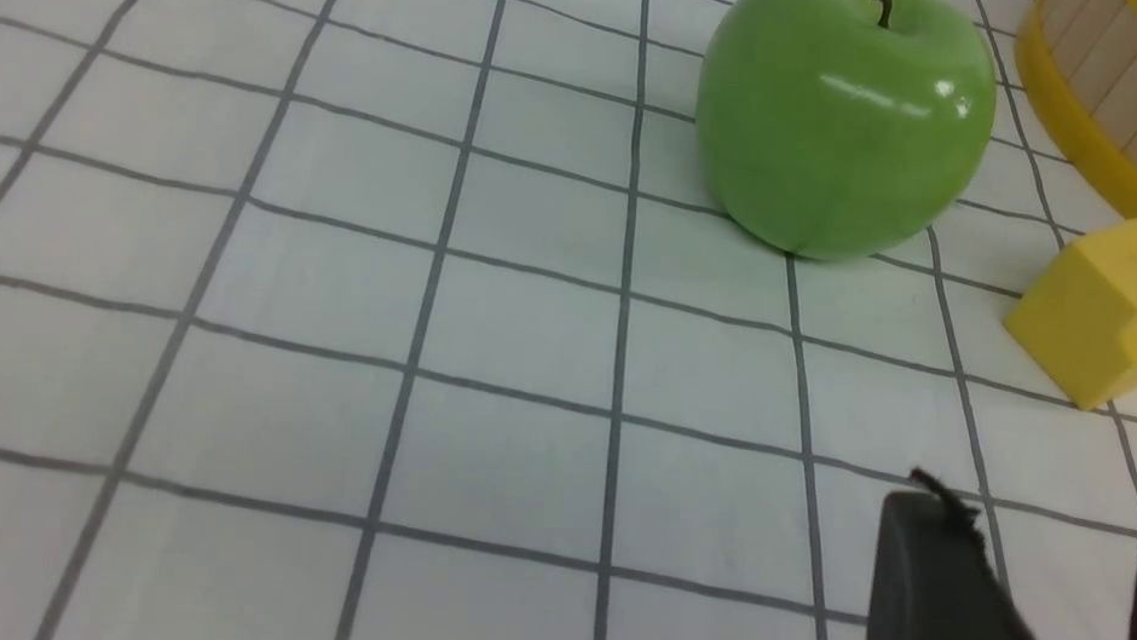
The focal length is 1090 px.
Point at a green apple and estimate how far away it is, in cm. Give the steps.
Location: (844, 87)
Opposite edges: (713, 36), (964, 187)
Span in the image = √((964 - 713)² + (187 - 36)²) = 293 px
Actual span ≈ 7.6 cm
Depth = focal length × actual span / span in the image = 1090 × 7.6 / 293 = 28.3 cm
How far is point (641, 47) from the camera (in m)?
0.36
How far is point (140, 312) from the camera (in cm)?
23.1
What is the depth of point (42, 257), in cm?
23.3
